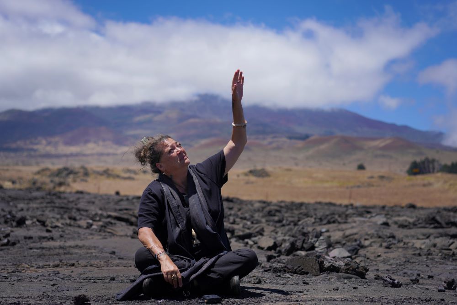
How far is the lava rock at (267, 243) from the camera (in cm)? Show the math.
Opposite edges: (257, 244), (277, 244)
Physical size ≈ 37.2 cm
Size in the image = 277 - 257 = 20 px
Focal length ≈ 460 px
Depth = focal length × physical size / size in the image = 460 × 37.2 / 20 = 855.6 cm
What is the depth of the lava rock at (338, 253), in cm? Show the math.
Opposite edges: (328, 254), (350, 254)
Physical size ≈ 37.1 cm
Size in the image = 350 - 328 = 22 px
Depth = focal length × physical size / size in the image = 460 × 37.1 / 22 = 775.7 cm
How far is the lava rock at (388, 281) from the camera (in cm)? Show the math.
Opposite edges: (376, 274), (399, 287)
Physical size ≈ 29.9 cm
Size in the image = √((399 - 376)² + (287 - 274)²) = 26 px
Depth = focal length × physical size / size in the image = 460 × 29.9 / 26 = 529.0 cm
